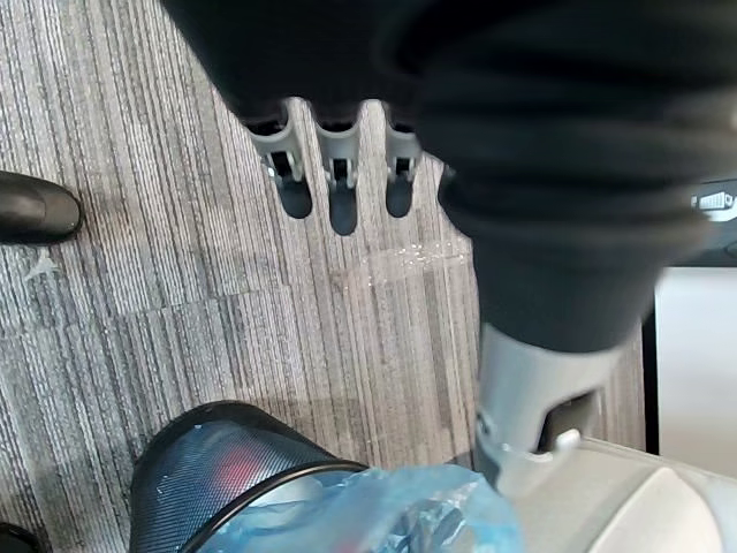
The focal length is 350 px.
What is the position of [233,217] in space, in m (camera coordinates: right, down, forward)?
(-0.180, -0.082, 0.423)

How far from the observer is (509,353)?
0.203 feet

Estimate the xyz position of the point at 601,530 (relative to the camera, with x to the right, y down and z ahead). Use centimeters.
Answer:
(27.4, 30.7, 43.0)

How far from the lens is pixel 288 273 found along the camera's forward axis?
0.461 m

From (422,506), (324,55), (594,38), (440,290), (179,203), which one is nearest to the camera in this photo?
(594,38)

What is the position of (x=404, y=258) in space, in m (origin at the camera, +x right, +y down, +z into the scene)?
(0.040, -0.044, 0.579)

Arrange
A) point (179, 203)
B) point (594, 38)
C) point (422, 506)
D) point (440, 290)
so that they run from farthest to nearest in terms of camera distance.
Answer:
1. point (440, 290)
2. point (179, 203)
3. point (422, 506)
4. point (594, 38)

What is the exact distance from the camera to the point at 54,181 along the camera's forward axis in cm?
33.9

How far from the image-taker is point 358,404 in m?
0.524

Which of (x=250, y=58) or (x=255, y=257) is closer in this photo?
(x=250, y=58)

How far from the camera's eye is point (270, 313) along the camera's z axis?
44.7 centimetres

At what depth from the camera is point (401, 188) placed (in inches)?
6.73

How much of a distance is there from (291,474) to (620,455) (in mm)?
641

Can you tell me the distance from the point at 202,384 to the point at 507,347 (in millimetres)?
429

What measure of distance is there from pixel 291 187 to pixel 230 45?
0.104m

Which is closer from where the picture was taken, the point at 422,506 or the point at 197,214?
the point at 422,506

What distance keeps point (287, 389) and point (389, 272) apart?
23.5cm

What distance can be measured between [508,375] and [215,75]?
8.3 cm

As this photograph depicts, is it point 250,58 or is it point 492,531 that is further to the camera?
point 492,531

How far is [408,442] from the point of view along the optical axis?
58.6cm

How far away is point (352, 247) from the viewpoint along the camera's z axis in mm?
520

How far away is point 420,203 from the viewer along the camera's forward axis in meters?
0.603

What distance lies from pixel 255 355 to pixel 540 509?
452 millimetres
